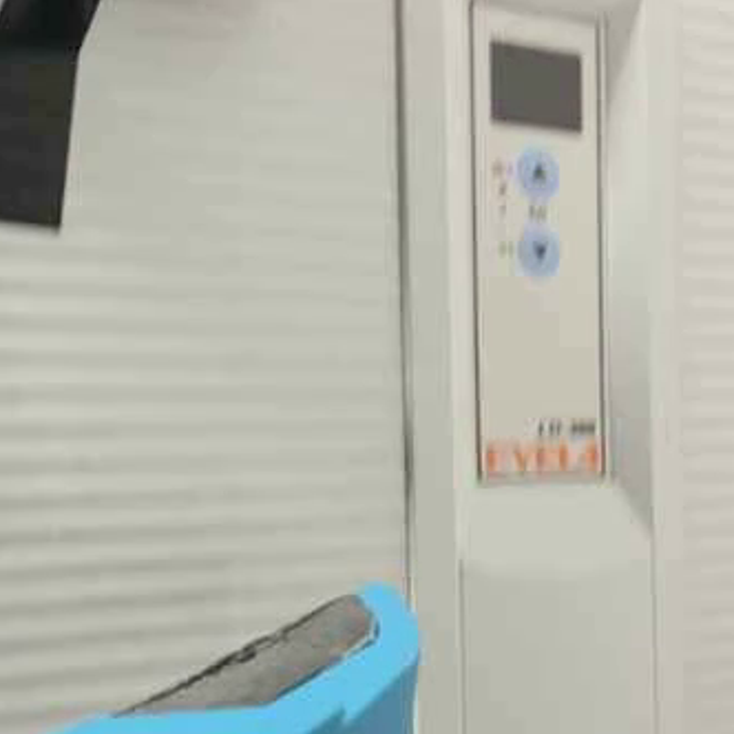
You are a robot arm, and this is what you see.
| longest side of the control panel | 11.1 centimeters |
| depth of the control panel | 24.0 centimeters |
